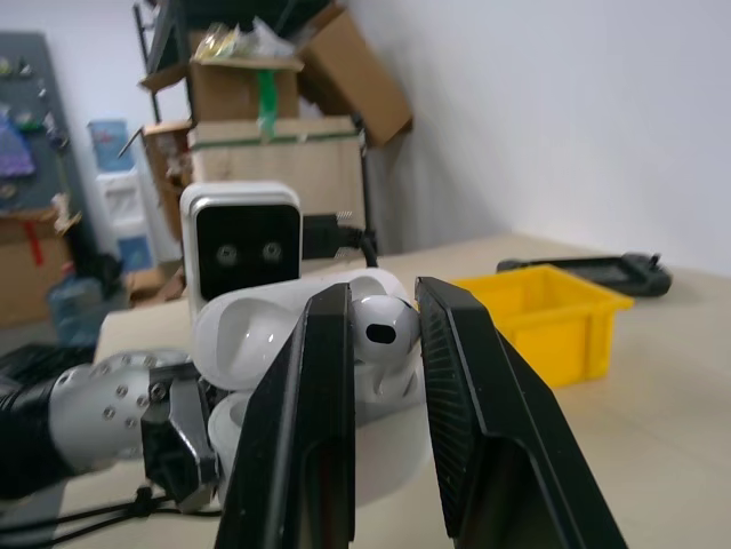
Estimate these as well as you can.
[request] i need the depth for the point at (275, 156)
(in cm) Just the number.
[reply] 104.1
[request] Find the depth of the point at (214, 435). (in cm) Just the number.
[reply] 10.6
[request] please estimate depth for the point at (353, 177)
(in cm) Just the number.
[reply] 113.9
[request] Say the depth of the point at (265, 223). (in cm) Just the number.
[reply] 18.3
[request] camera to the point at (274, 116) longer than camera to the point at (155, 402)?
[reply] Yes.
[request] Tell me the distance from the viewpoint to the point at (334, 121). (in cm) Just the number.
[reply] 108.1
